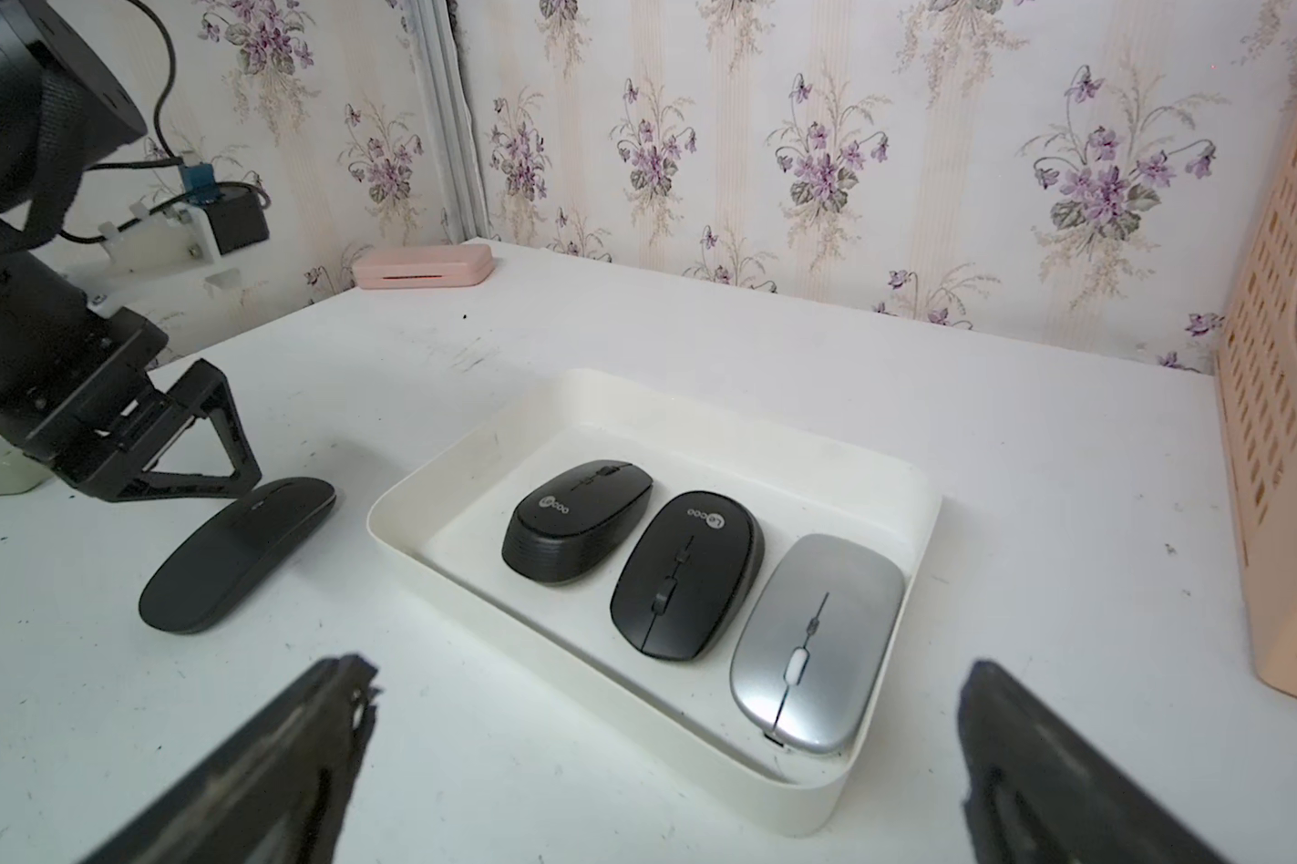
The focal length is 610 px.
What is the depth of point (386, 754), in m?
0.261
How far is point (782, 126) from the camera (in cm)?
61.4
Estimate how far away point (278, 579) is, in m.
0.355
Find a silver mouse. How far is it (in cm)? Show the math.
Location: (810, 652)
Endpoints: (778, 740), (850, 541)
Span in the image = √((850 - 778)² + (740 - 541)²) = 212 px
True span ≈ 10.2 cm
Depth = focal length × true span / span in the image = 610 × 10.2 / 212 = 29.3 cm
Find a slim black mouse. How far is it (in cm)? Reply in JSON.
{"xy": [257, 530], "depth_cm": 36.5}
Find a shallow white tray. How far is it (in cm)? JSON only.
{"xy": [810, 485], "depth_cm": 37.9}
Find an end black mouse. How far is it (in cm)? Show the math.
Location: (579, 515)
Endpoints: (517, 571), (633, 464)
Span in the image = √((633 - 517)² + (571 - 464)²) = 158 px
True span ≈ 9.0 cm
Depth = focal length × true span / span in the image = 610 × 9.0 / 158 = 34.7 cm
